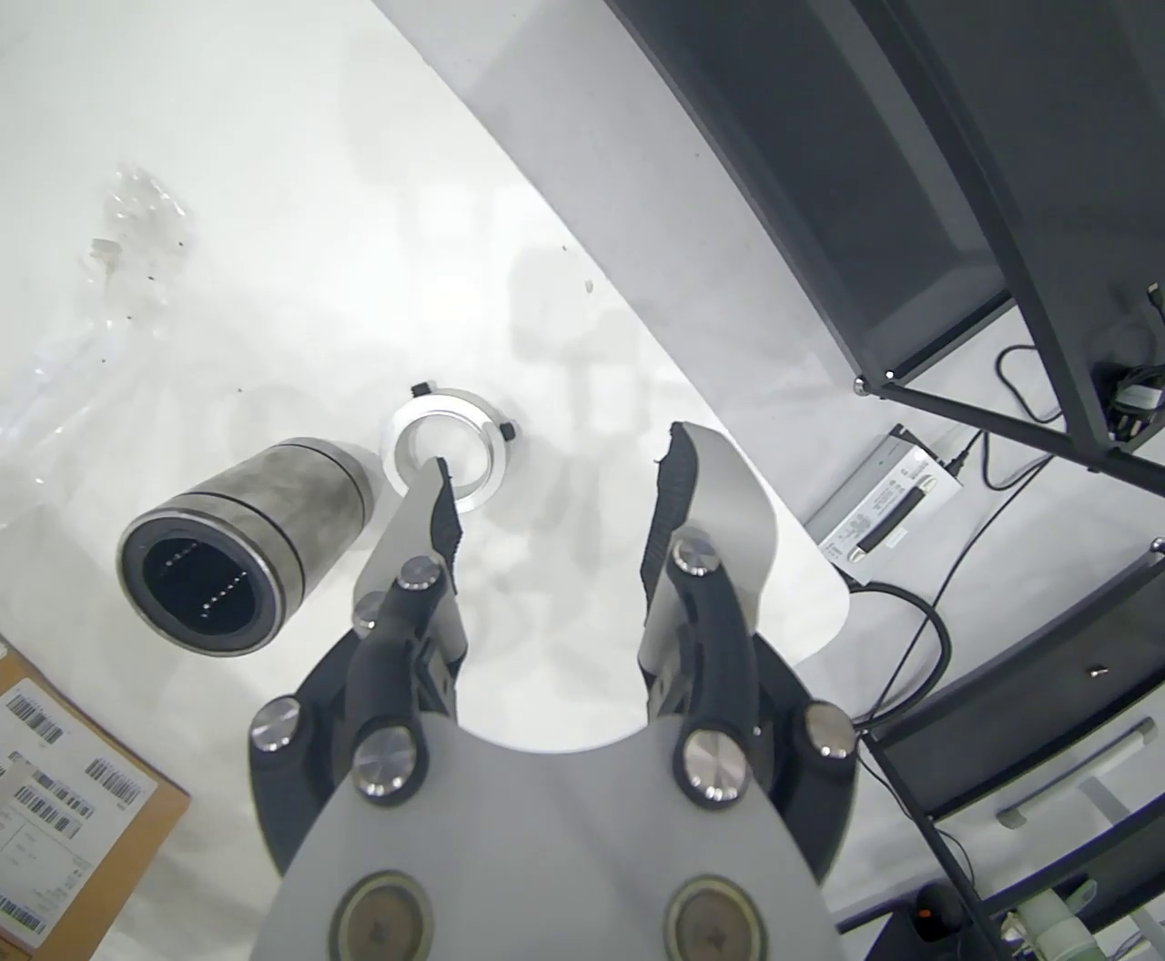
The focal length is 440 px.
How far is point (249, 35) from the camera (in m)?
0.132
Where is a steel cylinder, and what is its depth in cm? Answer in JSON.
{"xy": [248, 547], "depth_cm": 11.9}
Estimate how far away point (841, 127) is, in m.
0.581
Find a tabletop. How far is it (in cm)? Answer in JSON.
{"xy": [301, 119], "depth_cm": 14.1}
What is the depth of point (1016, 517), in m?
0.798
